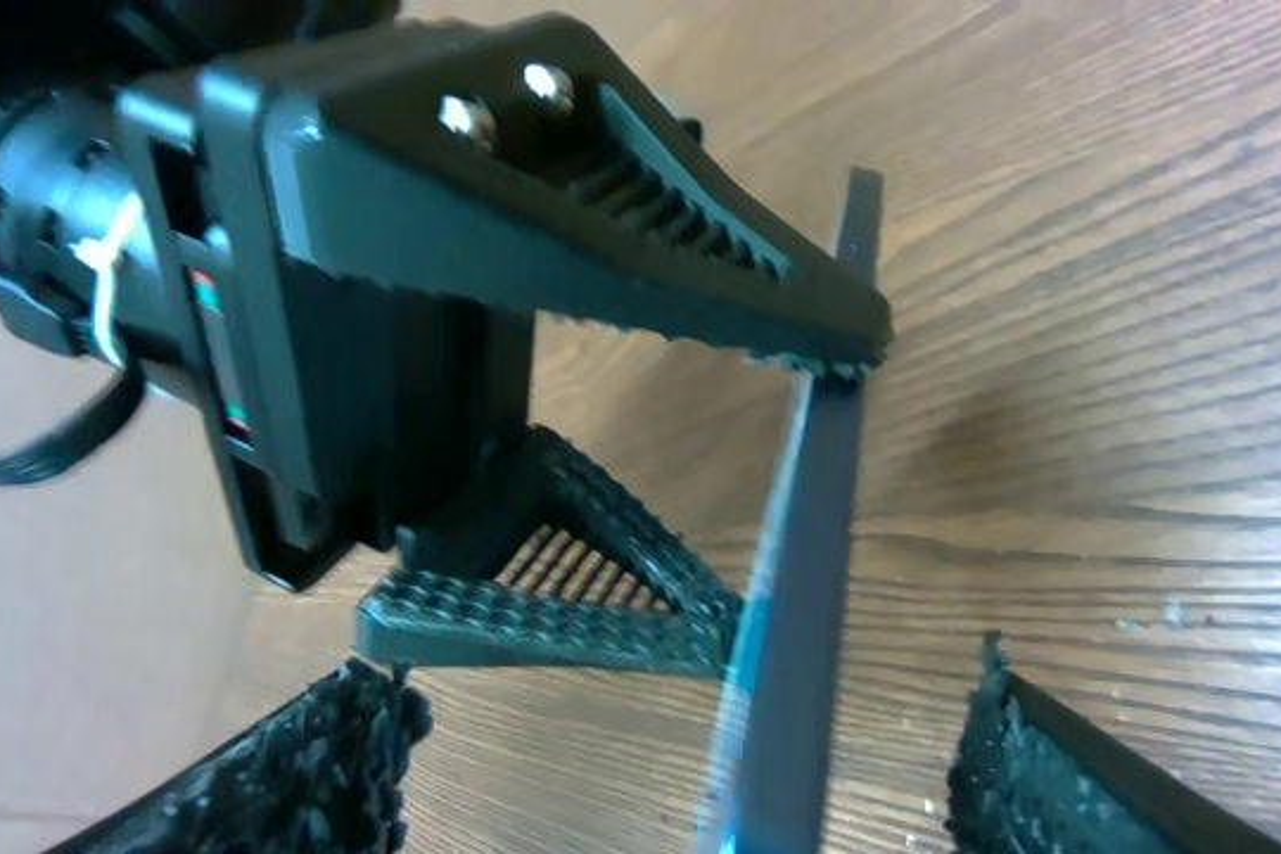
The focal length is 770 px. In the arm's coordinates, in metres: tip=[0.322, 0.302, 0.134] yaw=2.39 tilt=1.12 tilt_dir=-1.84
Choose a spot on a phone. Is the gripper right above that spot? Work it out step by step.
Phone: pixel (805, 570)
Going straight down, the gripper lands at: (1109, 772)
Gap right in the picture ≈ 0.022 m (measured parallel to the ground, though from here the point appears left of the landing spot)
Gap up in the picture ≈ 0.011 m
Picture right, in the arm's axes = (cos(yaw), sin(yaw)) = (cos(2.39), sin(2.39)) = (-0.731, 0.683)
Picture up, in the arm's axes = (-sin(yaw), cos(yaw)) = (-0.683, -0.731)
Move = gap right · picture right + gap up · picture up = 0.022 · (-0.731, 0.683) + 0.011 · (-0.683, -0.731) = (-0.024, 0.007) m
Target = tip + move = (0.322, 0.302) + (-0.024, 0.007) = (0.298, 0.309) m
Distance to move = √((-0.024)² + 0.007²) = 0.025 m
Lined up (within 0.02 m)? 0.025 ≥ 0.02, so no
